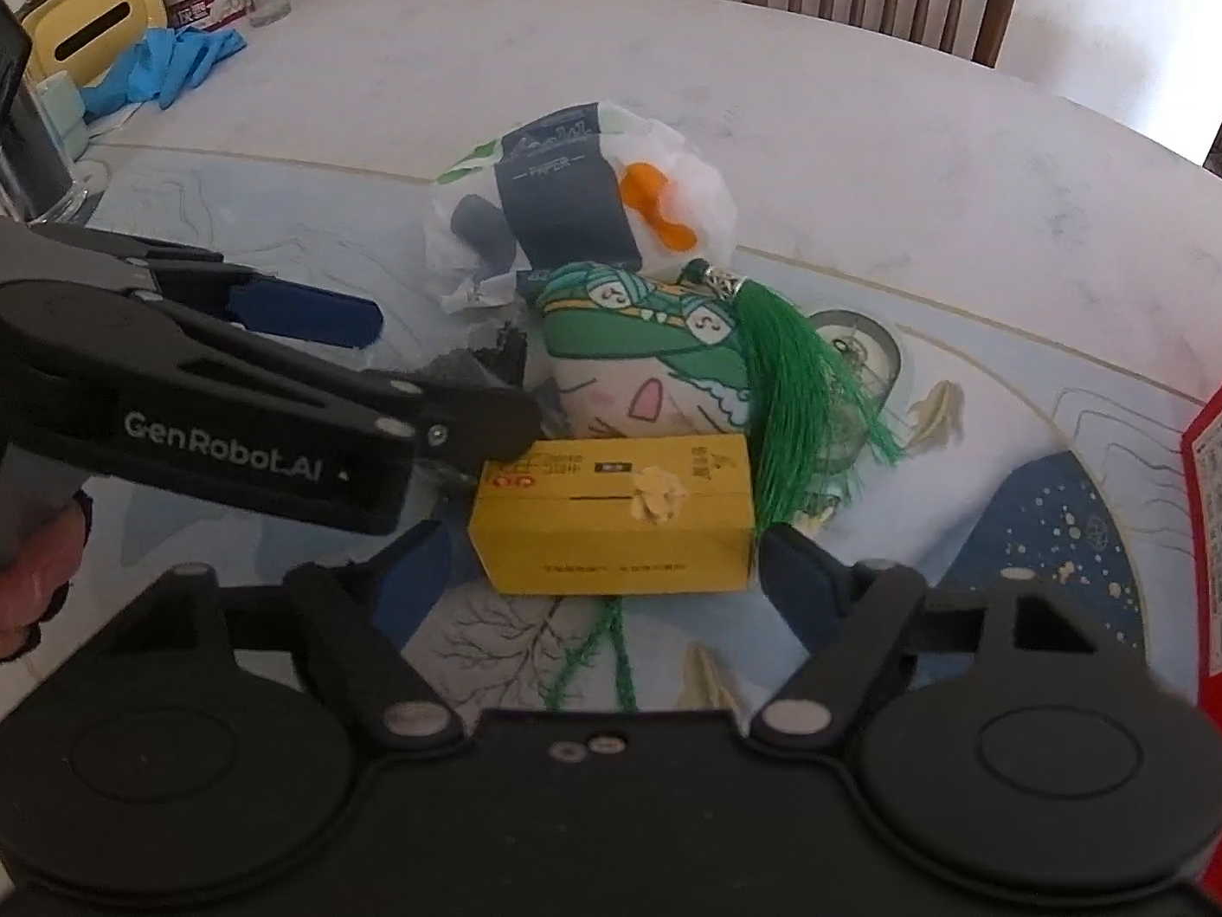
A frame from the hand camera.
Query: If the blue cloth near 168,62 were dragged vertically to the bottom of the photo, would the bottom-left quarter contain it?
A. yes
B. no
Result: A
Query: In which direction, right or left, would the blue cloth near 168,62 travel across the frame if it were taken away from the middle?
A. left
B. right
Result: A
